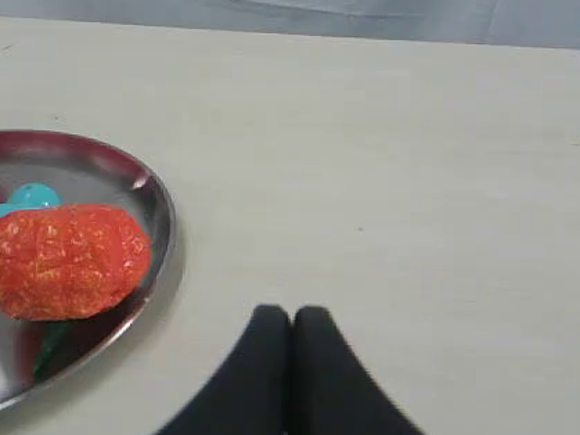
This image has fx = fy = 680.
I need to know: is the point at column 409, row 11 nearer the camera than the point at column 179, row 71 is? Return a boolean.

False

Between the point at column 378, row 225 and the point at column 431, row 94, which is at greater depth? Reply in plain English.

Probably the point at column 431, row 94.

How far from the camera would you say the point at column 94, row 65 is? (Unit: mm) Reply in plain English.

623mm from the camera.

